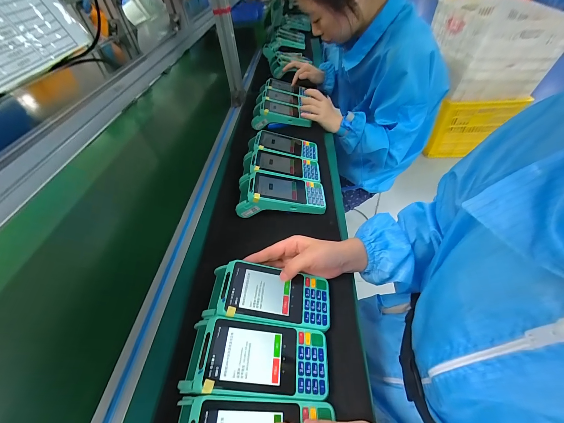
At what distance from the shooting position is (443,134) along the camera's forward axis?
136.3cm

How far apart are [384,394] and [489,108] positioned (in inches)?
56.25

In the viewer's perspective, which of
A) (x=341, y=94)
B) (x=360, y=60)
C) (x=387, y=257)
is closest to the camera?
(x=387, y=257)

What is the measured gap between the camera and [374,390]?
14.58 inches

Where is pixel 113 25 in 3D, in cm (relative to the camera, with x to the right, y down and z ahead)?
(-45.2, -49.9, 64.5)

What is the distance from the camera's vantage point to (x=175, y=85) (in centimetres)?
115.4

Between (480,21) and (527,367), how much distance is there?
1.475m

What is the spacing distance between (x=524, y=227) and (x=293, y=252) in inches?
9.66

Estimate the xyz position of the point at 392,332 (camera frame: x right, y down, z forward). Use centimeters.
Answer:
(18.5, 20.3, 40.4)

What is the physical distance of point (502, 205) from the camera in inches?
6.74

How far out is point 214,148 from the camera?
2.031 feet

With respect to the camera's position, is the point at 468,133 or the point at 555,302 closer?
the point at 555,302

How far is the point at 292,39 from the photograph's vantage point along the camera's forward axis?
3.375ft

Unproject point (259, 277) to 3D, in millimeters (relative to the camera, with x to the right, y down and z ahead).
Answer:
(-31, 92, 334)

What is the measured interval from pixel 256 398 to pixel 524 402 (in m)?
0.222

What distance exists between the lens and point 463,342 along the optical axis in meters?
0.212

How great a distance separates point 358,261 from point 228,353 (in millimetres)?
208

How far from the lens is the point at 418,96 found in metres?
0.570

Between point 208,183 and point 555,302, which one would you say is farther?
point 208,183

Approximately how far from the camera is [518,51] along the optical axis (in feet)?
3.253

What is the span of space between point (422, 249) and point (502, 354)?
0.199m

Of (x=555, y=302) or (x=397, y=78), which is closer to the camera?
(x=555, y=302)

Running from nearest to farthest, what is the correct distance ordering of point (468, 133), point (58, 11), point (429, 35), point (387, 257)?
point (58, 11)
point (387, 257)
point (429, 35)
point (468, 133)
